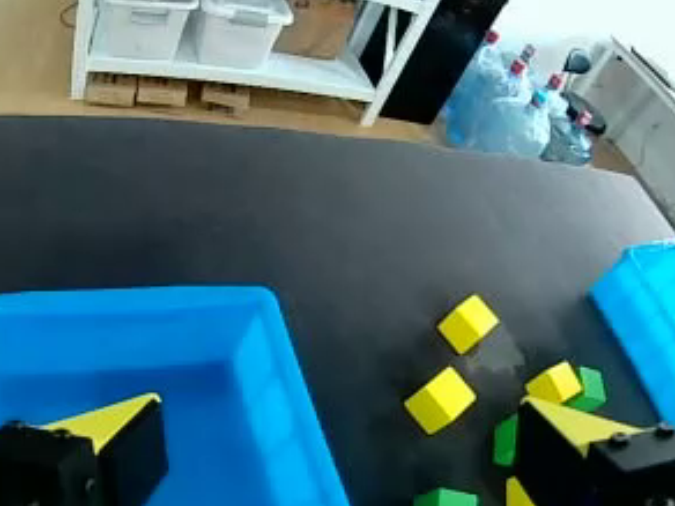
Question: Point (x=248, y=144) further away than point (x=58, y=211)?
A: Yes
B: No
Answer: A

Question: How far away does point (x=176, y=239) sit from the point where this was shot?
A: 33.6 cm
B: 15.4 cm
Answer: A

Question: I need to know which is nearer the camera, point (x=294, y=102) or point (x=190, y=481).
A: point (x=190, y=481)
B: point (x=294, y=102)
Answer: A

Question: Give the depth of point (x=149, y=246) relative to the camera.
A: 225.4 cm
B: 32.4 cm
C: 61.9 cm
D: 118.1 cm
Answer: B

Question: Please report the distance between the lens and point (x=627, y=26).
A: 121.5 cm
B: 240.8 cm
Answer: B

